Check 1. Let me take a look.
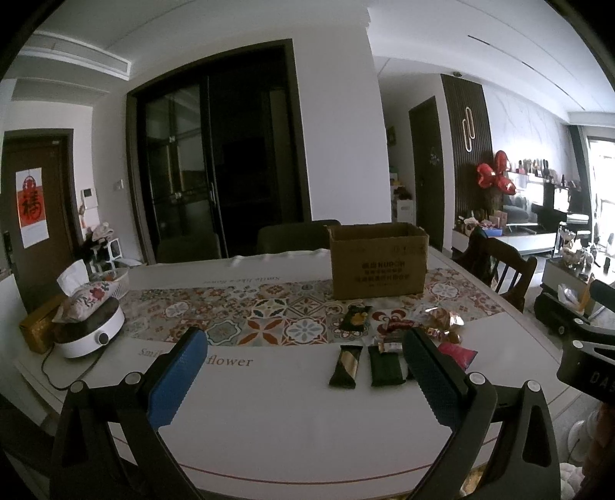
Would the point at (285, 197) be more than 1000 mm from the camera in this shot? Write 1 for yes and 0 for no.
1
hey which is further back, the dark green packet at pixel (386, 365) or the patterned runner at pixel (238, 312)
The patterned runner
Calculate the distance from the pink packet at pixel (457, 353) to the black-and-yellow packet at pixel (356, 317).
220 mm
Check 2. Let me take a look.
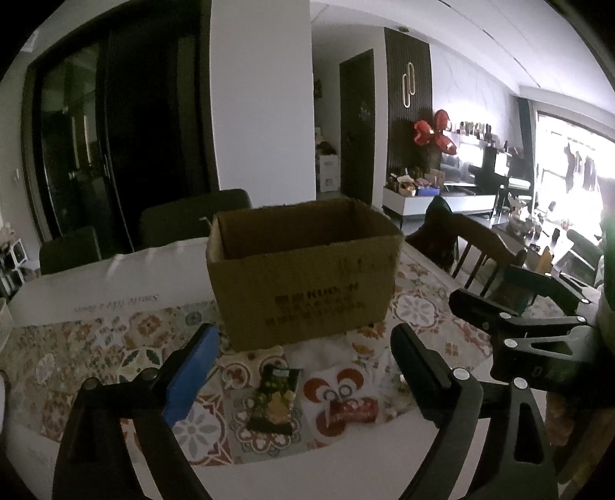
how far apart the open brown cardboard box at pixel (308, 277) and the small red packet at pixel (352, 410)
155 mm
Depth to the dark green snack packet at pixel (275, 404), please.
228 mm
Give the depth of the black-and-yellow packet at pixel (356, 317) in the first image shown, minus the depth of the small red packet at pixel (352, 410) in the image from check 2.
255 mm
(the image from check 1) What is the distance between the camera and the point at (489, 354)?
299 mm
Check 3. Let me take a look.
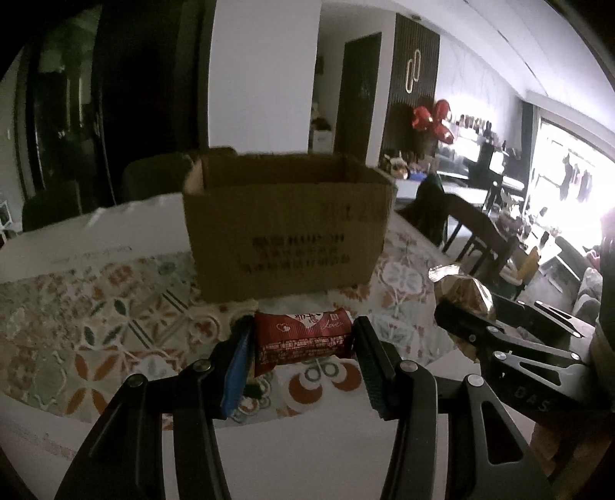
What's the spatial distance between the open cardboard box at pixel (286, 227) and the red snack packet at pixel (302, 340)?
152 mm
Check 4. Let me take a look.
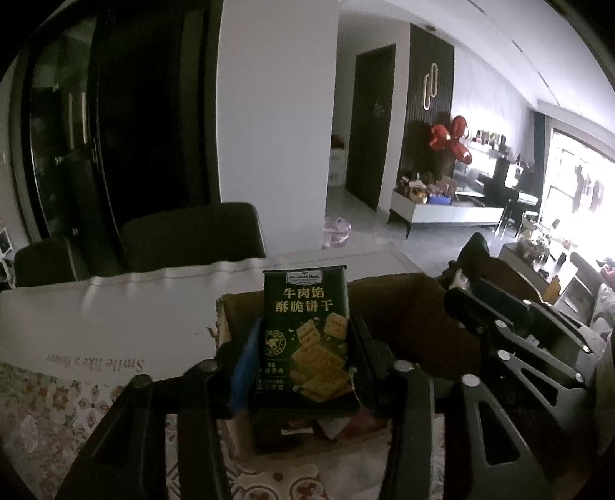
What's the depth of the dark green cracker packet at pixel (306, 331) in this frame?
111 mm
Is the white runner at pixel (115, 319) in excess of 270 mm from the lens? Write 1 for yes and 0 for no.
1
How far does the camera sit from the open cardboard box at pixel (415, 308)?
269 mm
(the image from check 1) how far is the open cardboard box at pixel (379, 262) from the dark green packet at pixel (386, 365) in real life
250 mm
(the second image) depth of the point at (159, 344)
307 mm
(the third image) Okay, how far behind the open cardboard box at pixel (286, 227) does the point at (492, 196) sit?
2485 mm
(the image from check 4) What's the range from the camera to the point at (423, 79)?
1599 mm
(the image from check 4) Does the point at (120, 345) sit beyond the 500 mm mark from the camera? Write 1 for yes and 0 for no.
0
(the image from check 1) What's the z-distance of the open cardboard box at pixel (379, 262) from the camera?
515 mm
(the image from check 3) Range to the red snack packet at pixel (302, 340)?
103 mm
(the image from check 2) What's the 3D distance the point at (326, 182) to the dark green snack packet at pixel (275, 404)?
3557 mm
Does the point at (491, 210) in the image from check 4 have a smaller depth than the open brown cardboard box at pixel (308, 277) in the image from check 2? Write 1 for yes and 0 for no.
0
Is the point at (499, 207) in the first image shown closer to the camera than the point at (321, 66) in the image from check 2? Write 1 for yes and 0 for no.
1
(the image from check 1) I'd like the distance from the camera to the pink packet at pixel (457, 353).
297 mm
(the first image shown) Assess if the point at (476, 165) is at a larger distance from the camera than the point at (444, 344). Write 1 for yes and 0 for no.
1
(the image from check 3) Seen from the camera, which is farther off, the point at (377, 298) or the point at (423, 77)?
The point at (423, 77)
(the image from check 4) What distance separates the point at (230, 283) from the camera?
454 mm
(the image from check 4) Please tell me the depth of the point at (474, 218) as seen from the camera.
2368 mm
